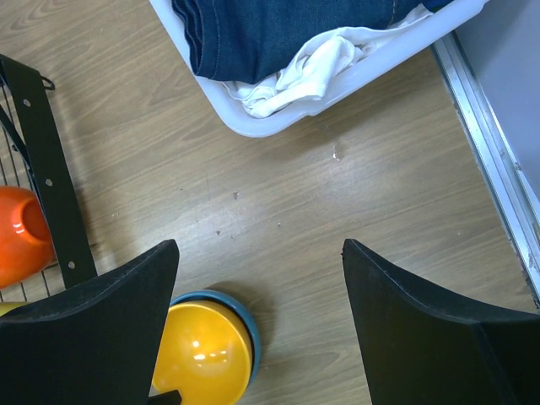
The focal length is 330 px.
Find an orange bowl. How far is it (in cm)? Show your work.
Position in the image: (27, 251)
Edge pixels: (27, 190), (27, 277)
Apparent span = 277 - 190 = 87 px
Actual span: about 9.4 cm
Distance from the camera = focal length * actual span / apparent span = 330 * 9.4 / 87 = 35.7 cm
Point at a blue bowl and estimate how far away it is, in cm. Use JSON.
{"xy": [222, 299], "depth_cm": 33.1}
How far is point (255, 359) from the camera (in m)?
0.328
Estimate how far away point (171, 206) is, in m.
0.393
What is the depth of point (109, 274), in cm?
10.3
